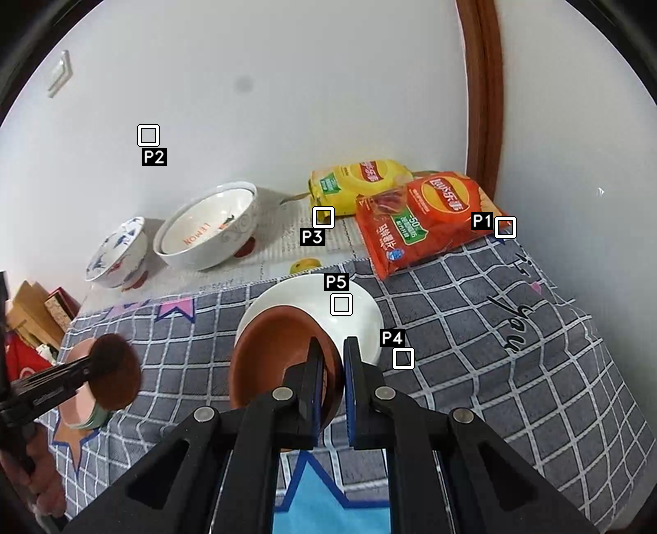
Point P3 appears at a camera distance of 37 cm.
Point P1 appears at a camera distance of 28 cm.
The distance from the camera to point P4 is 22 cm.
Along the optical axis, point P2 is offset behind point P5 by 9 cm.
